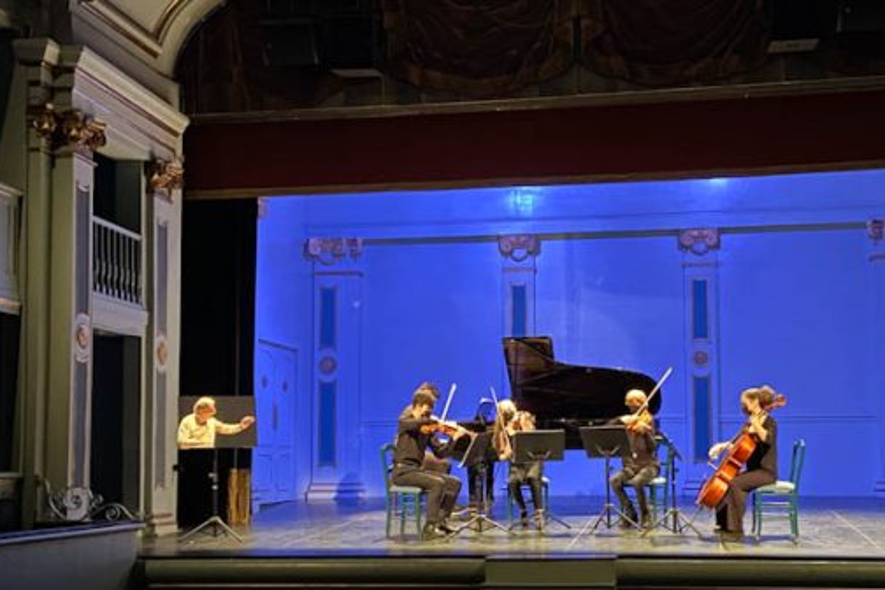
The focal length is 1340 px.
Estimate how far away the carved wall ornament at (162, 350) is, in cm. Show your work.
Endpoints: (161, 333), (162, 372)
True size ~ 29.6 cm
Apparent size = sqrt((162 - 161)**2 + (372 - 333)**2) = 39 px
Depth = focal length * true size / apparent size = 1340 * 29.6 / 39 = 1017.0 cm
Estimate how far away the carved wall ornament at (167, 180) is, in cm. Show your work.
Endpoints: (166, 159), (166, 196)
True size ~ 27.5 cm
Apparent size = 196 - 159 = 37 px
Depth = focal length * true size / apparent size = 1340 * 27.5 / 37 = 995.9 cm
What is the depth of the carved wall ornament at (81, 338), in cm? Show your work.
Endpoints: (83, 312), (83, 364)
True size ~ 34.3 cm
Apparent size = 364 - 312 = 52 px
Depth = focal length * true size / apparent size = 1340 * 34.3 / 52 = 883.9 cm
